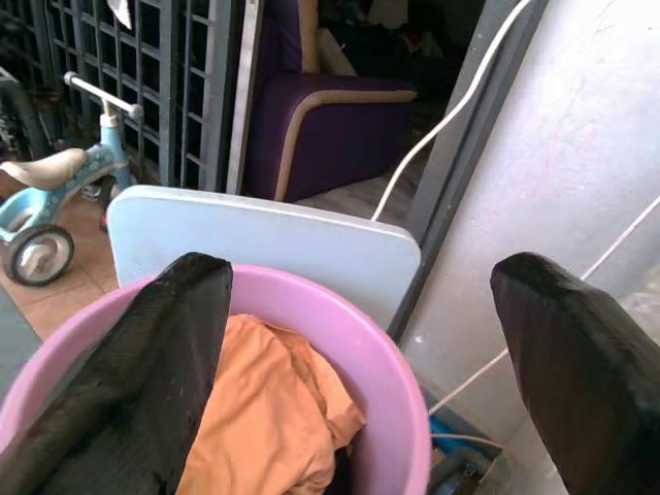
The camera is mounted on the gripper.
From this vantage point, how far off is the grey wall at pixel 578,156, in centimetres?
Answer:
71.5
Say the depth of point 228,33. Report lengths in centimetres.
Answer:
110.1
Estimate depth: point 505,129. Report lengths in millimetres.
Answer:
775
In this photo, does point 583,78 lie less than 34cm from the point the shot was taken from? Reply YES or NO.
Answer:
NO
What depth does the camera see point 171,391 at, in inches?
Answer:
2.7
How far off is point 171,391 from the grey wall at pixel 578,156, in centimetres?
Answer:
80.6
